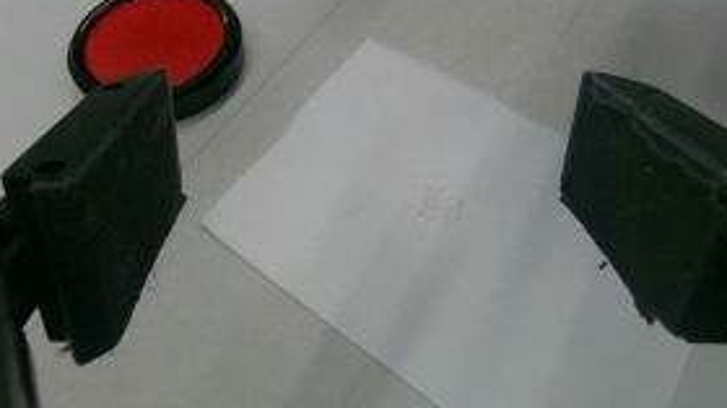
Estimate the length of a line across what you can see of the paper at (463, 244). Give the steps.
Actual size ≈ 14.9 cm
Edges: (297, 118), (668, 399)
Size in pixels = √((668 − 297)² + (399 − 118)²) = 465 px
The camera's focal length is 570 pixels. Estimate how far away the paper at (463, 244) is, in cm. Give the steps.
Distance = focal length × actual size ÷ size in pixels = 570 × 14.9 ÷ 465 = 18.3 cm
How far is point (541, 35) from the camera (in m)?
0.241
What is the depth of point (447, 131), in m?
0.214
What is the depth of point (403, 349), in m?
0.168
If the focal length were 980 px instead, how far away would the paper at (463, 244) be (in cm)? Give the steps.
Distance = focal length × actual size ÷ size in pixels = 980 × 14.9 ÷ 465 = 31.4 cm
